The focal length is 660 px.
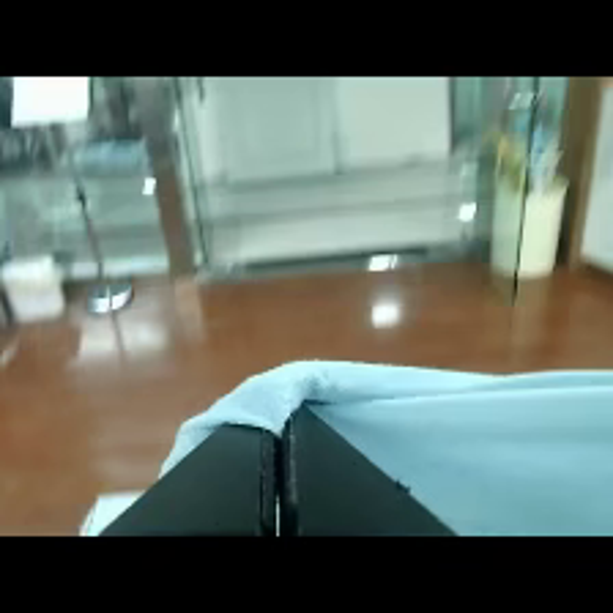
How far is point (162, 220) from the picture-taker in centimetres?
145.8

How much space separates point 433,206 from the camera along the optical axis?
145.8 cm

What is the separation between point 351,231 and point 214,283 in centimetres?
33.1

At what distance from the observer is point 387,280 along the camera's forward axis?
1.392 meters

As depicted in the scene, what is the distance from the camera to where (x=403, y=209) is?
1.465 meters

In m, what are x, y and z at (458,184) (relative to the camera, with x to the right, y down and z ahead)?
(0.377, -0.290, 1.437)

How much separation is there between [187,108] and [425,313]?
0.635 m

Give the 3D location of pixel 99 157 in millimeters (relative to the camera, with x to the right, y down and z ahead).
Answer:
(-391, -336, 1382)

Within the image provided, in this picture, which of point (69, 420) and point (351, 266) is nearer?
point (69, 420)

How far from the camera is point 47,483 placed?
36.35 inches

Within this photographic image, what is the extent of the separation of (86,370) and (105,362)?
3.7cm

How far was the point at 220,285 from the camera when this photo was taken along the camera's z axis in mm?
1440

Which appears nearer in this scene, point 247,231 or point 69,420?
point 69,420

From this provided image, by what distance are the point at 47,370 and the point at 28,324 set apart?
21.0 cm

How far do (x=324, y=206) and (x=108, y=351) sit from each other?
57.2cm

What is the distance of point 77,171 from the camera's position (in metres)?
1.393

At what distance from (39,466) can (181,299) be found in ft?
1.730

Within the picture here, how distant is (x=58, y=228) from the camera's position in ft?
4.792

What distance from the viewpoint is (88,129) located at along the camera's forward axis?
134.5 cm

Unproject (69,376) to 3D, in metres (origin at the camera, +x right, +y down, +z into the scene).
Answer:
(-0.385, 0.106, 1.172)

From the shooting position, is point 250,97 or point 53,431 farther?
point 250,97
